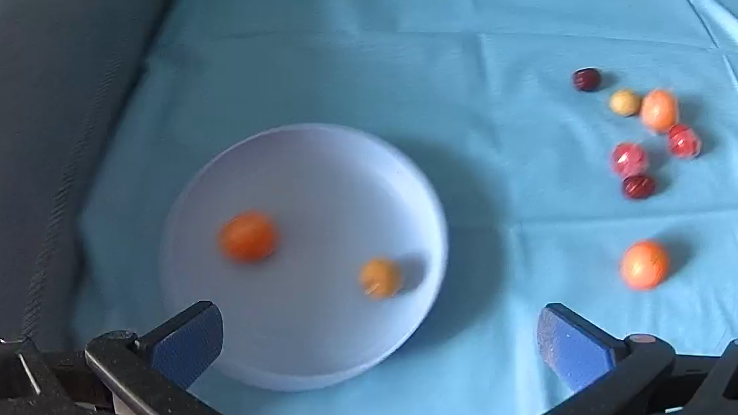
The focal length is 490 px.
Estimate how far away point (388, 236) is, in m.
0.345
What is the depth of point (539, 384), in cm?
29.8
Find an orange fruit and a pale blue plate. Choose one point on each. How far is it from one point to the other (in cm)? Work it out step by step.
Orange fruit: at (246, 237), depth: about 32.1 cm
Pale blue plate: at (331, 172), depth: about 37.0 cm
Difference in the image plane: about 7.0 cm
Depth difference = 37.0 - 32.1 = 4.9 cm
Total distance = sqrt(difference in the image plane^2 + depth difference^2) = sqrt(7.0^2 + 4.9^2) = 8.5 cm
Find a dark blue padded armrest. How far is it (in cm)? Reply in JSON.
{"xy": [7, 67], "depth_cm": 27.5}
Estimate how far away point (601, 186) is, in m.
0.382
